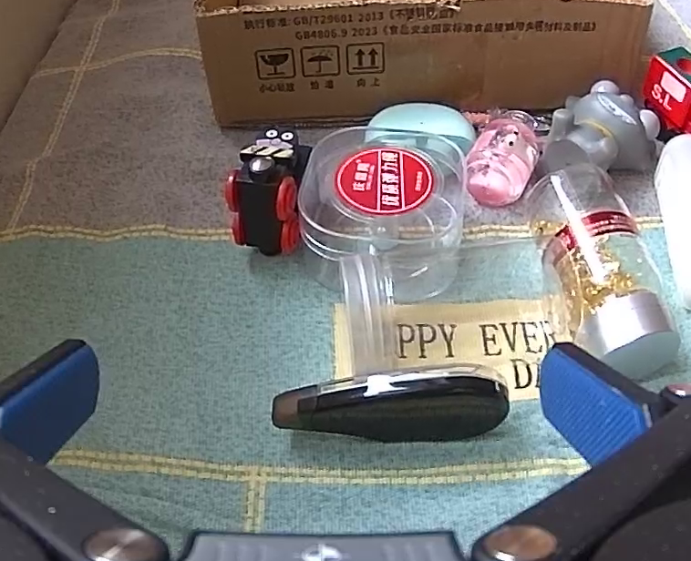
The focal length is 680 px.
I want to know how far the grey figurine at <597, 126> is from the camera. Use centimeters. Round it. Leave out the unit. 33
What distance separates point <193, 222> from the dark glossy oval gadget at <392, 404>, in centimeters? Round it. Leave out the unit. 16
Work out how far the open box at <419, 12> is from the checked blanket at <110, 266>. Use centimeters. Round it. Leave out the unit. 20
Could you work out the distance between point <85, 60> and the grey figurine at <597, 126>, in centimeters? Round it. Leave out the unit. 34
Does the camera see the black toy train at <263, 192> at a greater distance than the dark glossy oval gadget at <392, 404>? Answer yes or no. Yes.
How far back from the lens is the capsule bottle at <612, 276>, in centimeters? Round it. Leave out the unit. 26
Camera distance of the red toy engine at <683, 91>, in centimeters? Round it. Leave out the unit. 34
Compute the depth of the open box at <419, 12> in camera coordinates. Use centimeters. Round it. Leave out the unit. 33
